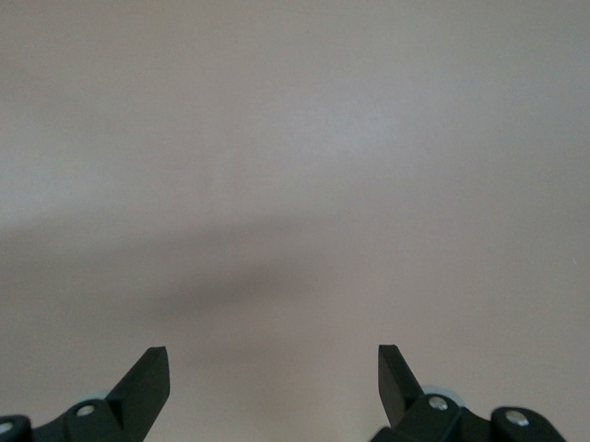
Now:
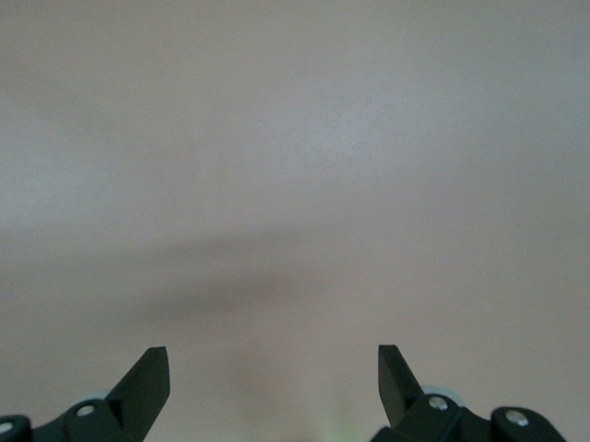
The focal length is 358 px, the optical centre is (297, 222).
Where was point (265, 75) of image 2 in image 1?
[281, 69]
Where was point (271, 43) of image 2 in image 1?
[287, 33]
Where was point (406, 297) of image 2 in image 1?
[442, 312]
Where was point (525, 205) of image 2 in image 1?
[576, 207]
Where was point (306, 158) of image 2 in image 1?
[329, 161]
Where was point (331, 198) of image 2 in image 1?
[357, 204]
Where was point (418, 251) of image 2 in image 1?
[455, 261]
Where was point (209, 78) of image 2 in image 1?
[219, 75]
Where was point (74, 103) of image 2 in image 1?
[72, 107]
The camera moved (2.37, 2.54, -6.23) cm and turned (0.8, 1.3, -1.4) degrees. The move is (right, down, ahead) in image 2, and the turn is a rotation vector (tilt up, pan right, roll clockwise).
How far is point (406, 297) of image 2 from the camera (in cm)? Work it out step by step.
In image 1: (442, 312)
Lens distortion: small
Corrected for the turn = (442, 312) rotated by (-0.8, -1.3, 1.4) degrees = (431, 320)
Disparity in x = 431 − 406 = 25 px
Pixels from centre = 431 − 297 = 134 px
Depth = (focal length × move right − pixels from centre × move ahead) ÷ disparity = (358 × 2.37 − 134 × (-6.23)) ÷ 25 = (848.46 − (-834.82)) ÷ 25 = 1683.28 ÷ 25 = 67.3 cm
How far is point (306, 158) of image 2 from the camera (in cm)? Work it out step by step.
In image 1: (329, 161)
Lens distortion: small
Corrected for the turn = (329, 161) rotated by (-0.8, -1.3, 1.4) degrees = (322, 167)
Disparity in x = 322 − 306 = 16 px
Pixels from centre = 322 − 297 = 25 px
Depth = (focal length × move right − pixels from centre × move ahead) ÷ disparity = (358 × 2.37 − 25 × (-6.23)) ÷ 16 = (848.46 − (-155.75)) ÷ 16 = 1004.21 ÷ 16 = 62.8 cm
